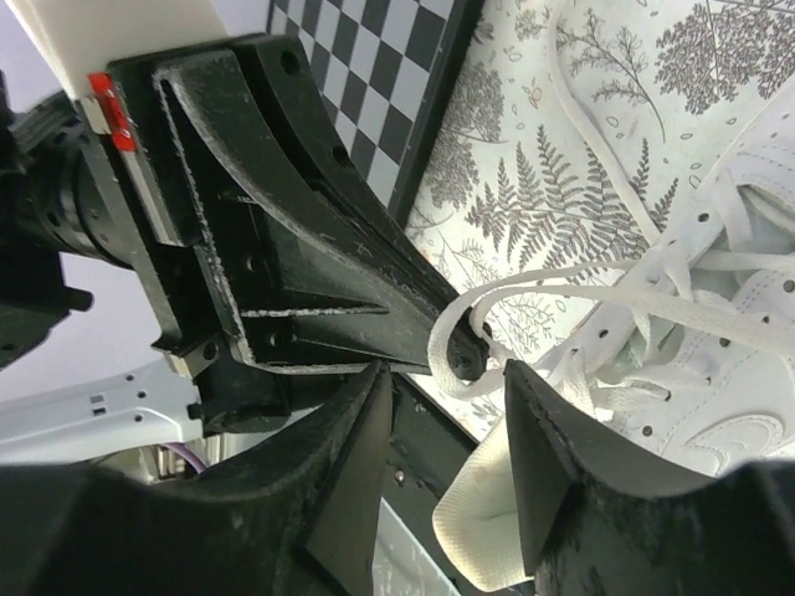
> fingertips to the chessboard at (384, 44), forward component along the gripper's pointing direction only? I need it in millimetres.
333 mm
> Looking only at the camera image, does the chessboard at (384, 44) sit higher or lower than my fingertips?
Higher
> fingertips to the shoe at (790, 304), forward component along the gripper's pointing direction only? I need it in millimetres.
27 mm
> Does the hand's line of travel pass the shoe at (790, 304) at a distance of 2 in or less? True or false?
False
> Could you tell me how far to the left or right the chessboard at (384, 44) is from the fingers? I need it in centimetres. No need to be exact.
5 cm to the left
